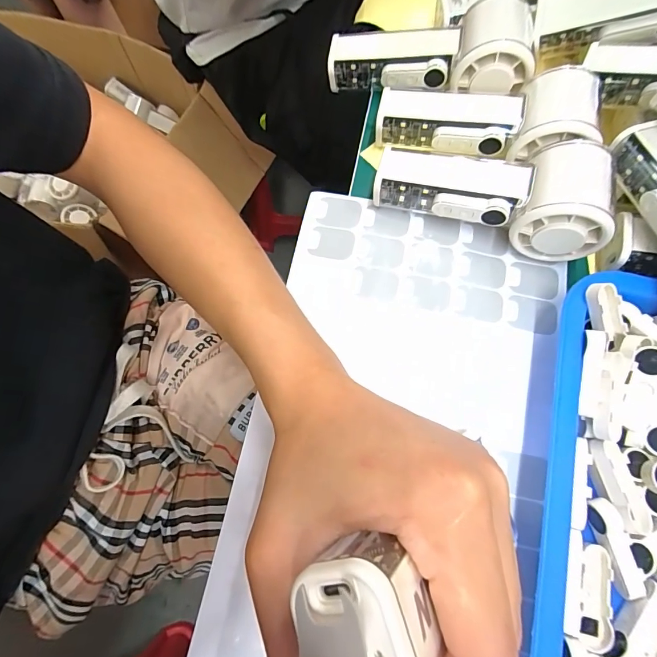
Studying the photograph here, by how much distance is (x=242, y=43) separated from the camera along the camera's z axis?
0.539 metres

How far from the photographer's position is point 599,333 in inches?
8.63

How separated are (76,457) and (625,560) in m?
0.387

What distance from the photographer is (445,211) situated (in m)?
0.263

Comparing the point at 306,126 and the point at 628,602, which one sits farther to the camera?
the point at 306,126

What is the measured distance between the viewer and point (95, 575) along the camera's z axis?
1.076 ft

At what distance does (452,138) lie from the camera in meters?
0.274

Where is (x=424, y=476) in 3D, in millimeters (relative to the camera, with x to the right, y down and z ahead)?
(28, 43, 111)

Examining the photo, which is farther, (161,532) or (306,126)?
(306,126)

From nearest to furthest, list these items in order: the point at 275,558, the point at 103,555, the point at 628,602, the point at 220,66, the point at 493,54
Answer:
the point at 275,558, the point at 628,602, the point at 493,54, the point at 103,555, the point at 220,66

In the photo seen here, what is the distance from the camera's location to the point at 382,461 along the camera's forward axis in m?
0.117

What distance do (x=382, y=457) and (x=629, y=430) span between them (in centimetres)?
19.0

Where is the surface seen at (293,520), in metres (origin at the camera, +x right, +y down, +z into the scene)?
(-0.011, 0.059, 0.117)

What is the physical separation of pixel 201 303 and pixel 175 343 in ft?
0.672

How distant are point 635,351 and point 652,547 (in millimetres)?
108

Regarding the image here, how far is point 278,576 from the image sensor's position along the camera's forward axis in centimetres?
11.0

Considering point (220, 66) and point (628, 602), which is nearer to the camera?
point (628, 602)

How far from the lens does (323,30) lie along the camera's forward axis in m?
0.515

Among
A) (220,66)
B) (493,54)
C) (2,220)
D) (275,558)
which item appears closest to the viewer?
(275,558)

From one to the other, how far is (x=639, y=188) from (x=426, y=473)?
0.253 meters

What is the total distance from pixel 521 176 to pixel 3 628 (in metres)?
1.396

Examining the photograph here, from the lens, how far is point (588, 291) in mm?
226

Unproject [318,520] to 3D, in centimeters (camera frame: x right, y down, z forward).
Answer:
(-0.3, 5.8, 11.5)
